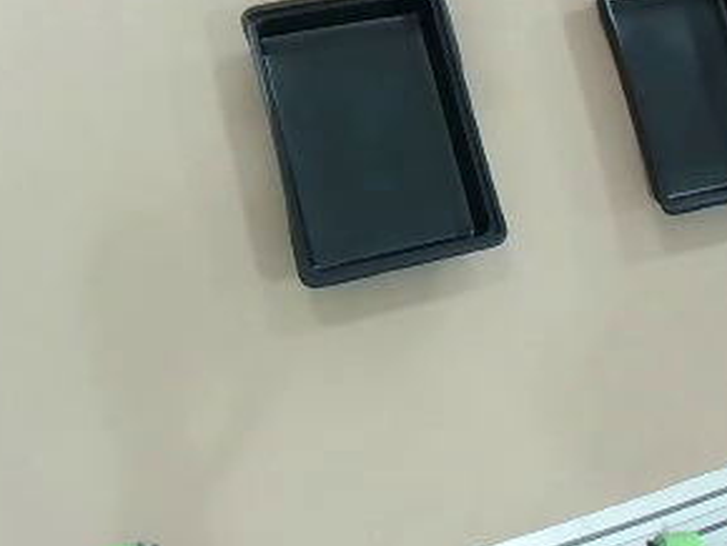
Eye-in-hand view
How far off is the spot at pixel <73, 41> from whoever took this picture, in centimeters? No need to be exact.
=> I'd say 58 cm.
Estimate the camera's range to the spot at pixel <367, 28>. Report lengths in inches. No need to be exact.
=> The depth is 24 in.
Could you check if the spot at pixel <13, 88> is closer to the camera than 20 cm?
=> no
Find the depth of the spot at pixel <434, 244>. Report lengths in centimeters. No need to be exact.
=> Maybe 58 cm.
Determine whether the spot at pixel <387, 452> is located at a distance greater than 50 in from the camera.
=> no
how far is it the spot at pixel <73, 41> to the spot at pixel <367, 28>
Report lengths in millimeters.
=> Around 204 mm, point to point.
